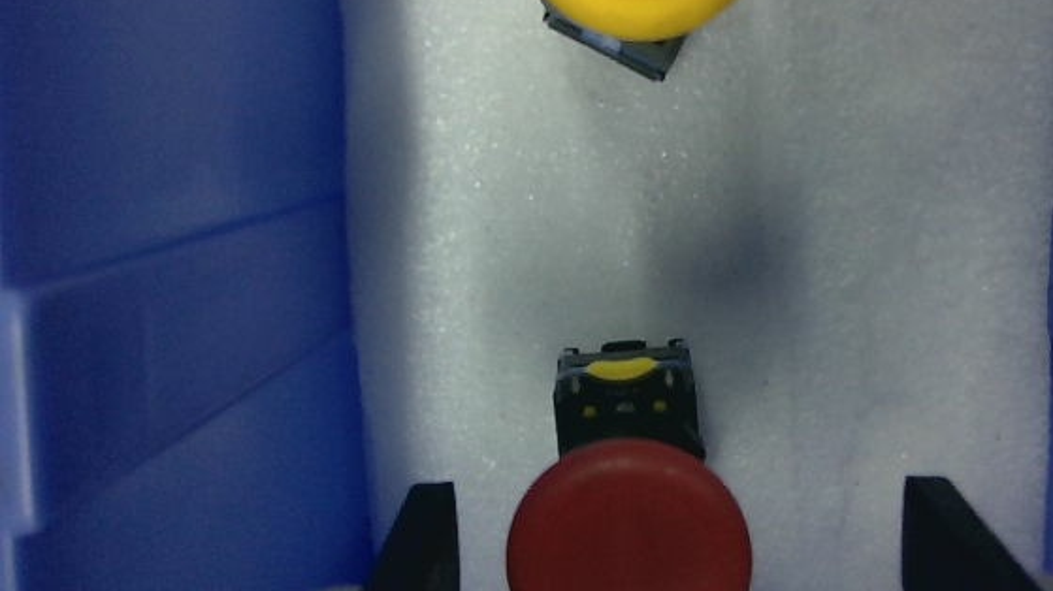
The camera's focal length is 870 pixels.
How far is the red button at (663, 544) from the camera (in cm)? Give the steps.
Actual size ≈ 3.7 cm
Opposite edges: (509, 544), (748, 544)
Apparent size = 748 - 509 = 239 px
Distance from the camera = focal length × actual size / apparent size = 870 × 3.7 / 239 = 13.5 cm
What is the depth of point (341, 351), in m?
0.207
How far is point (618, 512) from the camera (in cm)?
13.5
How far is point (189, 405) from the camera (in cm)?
14.2
